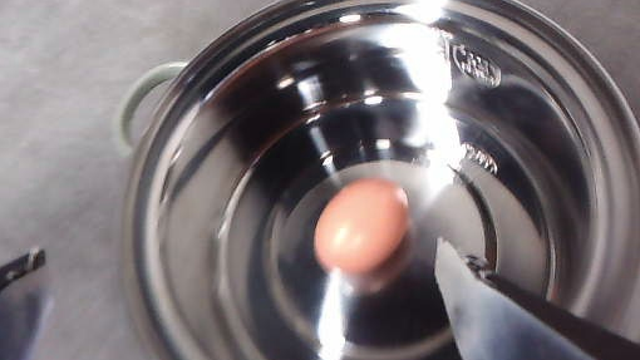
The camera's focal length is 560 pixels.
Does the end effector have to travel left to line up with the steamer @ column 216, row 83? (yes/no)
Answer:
yes
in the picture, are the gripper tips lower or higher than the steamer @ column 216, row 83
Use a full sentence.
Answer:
The gripper tips are lower in the picture.
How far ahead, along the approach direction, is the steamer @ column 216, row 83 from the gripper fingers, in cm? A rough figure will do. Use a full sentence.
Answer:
Along the tool axis, the steamer @ column 216, row 83 sits beyond the tool tip by 20 cm.
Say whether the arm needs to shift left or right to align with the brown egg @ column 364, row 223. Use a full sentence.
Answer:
To line up with the brown egg @ column 364, row 223, the gripper must shift right.
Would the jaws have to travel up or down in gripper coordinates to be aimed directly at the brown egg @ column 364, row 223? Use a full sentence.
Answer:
In gripper coordinates, pointing straight at the brown egg @ column 364, row 223 requires the gripper to move down.
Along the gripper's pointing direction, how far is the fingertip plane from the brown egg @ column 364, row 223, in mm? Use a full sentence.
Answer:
Only counting the approach direction, the brown egg @ column 364, row 223 is forward of the fingertip plane by 149 mm.
